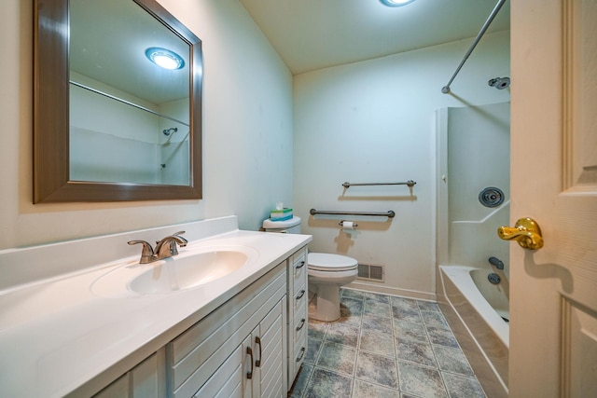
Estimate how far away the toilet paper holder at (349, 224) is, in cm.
196.2
